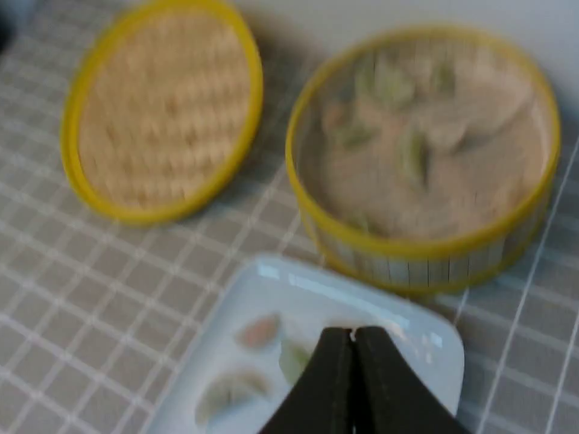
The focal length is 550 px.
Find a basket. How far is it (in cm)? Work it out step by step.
Position in the image: (417, 267)
Edge pixels: (289, 179), (560, 142)
Apparent size = sqrt((560 - 289)^2 + (179 - 142)^2) = 274 px
Real size: about 25.4 cm
Distance = focal length * real size / apparent size = 550 * 25.4 / 274 = 51.0 cm
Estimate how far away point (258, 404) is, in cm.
48.3
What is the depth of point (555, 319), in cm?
49.2
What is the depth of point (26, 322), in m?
0.599
